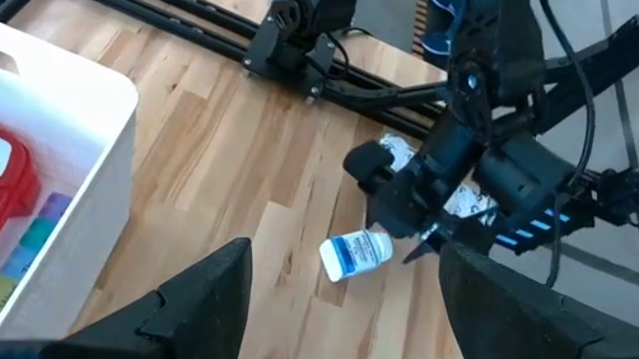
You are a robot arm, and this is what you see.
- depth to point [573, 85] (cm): 53.1
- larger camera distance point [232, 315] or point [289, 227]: point [289, 227]
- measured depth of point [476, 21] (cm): 34.8
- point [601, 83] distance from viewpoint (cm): 51.5
